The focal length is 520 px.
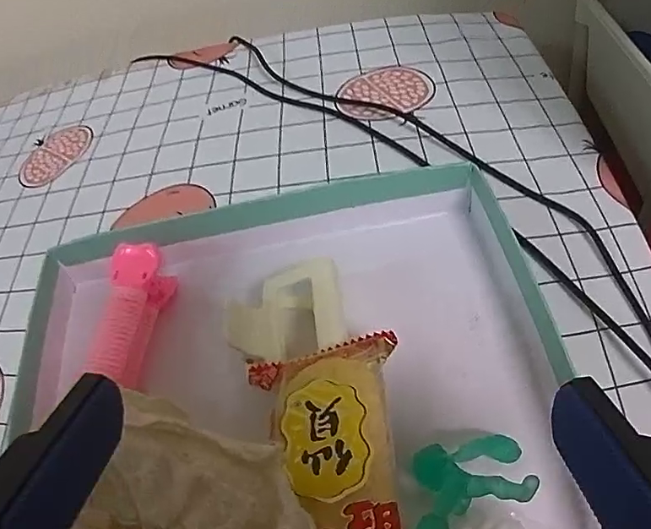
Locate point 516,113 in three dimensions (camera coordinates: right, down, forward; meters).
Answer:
(0.124, -0.096, 0.311)

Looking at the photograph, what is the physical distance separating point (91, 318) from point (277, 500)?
0.576 ft

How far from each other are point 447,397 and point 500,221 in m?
0.081

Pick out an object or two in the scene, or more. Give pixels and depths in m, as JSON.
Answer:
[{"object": "yellow snack packet", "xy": [337, 459], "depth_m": 0.147}, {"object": "green plastic clip", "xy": [459, 476], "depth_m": 0.161}, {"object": "cream clip", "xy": [299, 315], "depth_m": 0.208}, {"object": "teal-rimmed white tray", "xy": [257, 214], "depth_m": 0.256}, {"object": "pink hair roller", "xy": [130, 324], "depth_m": 0.224}]

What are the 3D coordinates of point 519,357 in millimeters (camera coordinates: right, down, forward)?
(83, 41, 210)

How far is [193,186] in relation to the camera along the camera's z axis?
1.031 ft

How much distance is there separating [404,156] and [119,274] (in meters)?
0.174

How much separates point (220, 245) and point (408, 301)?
0.100m

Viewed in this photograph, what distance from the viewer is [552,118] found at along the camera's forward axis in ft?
0.997

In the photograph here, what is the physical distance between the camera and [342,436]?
15.2cm

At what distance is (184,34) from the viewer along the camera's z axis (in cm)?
46.0

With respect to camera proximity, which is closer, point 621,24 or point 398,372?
point 398,372

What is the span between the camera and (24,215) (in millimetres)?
327

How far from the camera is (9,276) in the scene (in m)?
0.291

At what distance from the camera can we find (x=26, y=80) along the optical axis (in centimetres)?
48.6

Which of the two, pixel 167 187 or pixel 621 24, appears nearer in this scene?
pixel 167 187

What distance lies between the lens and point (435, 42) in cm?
37.8

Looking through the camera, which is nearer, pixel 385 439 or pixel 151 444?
pixel 151 444
